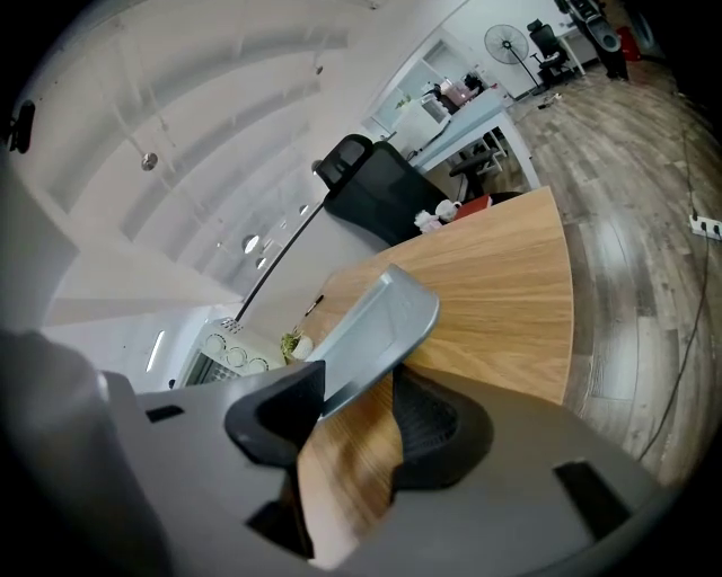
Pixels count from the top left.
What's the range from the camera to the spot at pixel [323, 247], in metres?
0.81 meters

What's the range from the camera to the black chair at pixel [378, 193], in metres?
0.81 meters

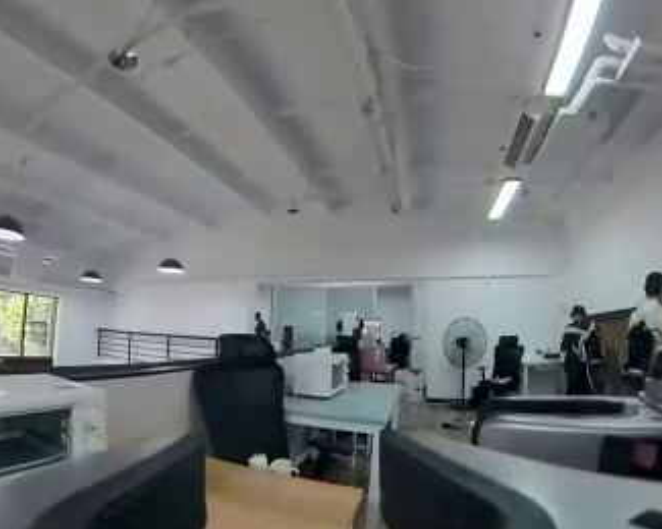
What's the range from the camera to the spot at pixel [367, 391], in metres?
2.09 meters

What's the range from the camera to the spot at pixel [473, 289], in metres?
5.07 meters

